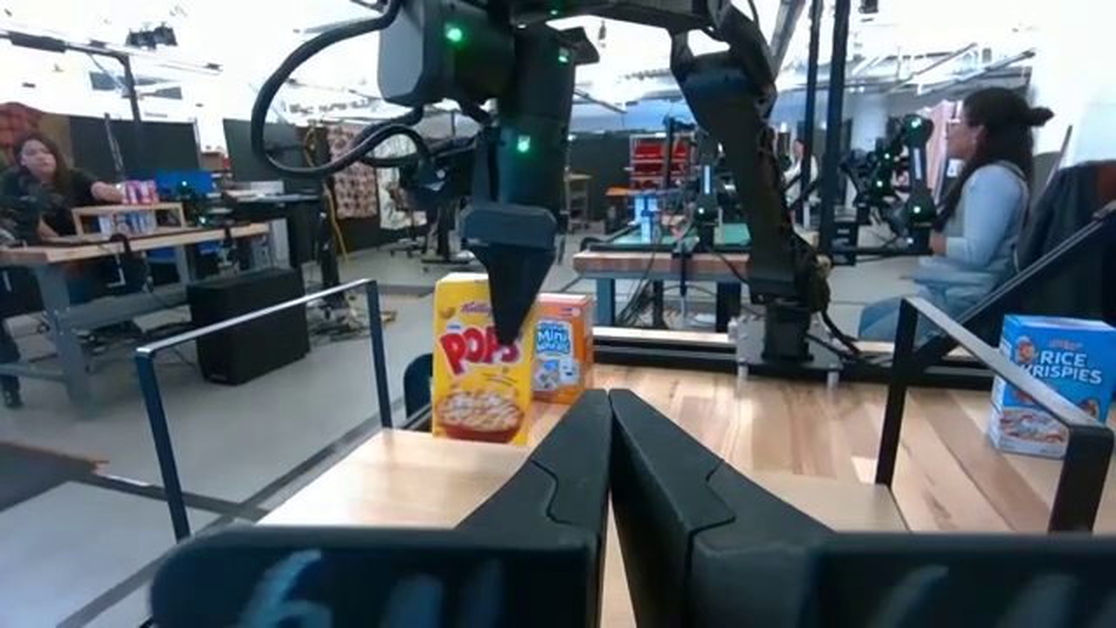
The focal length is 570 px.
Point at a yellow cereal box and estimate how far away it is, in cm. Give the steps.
Location: (482, 368)
Edge pixels: (435, 357), (531, 360)
Size in the image = sqrt((531 - 435)^2 + (360 - 357)^2) = 96 px
Real size: about 7.1 cm
Depth = focal length * real size / size in the image = 570 * 7.1 / 96 = 42.2 cm
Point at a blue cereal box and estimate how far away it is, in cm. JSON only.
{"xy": [1064, 348], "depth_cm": 50.5}
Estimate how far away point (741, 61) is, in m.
0.515
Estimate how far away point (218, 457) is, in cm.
237.6
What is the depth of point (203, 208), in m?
3.400
